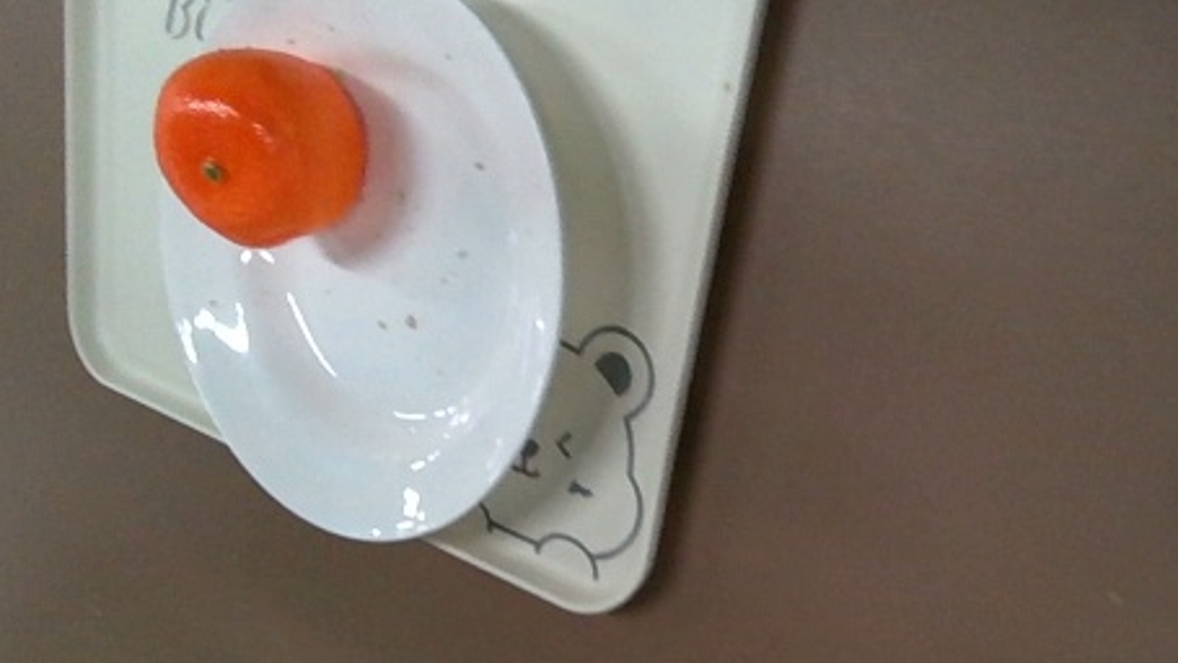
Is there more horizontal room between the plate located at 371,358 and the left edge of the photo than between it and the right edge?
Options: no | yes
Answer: no
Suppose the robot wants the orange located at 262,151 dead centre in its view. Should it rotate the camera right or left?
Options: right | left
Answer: left
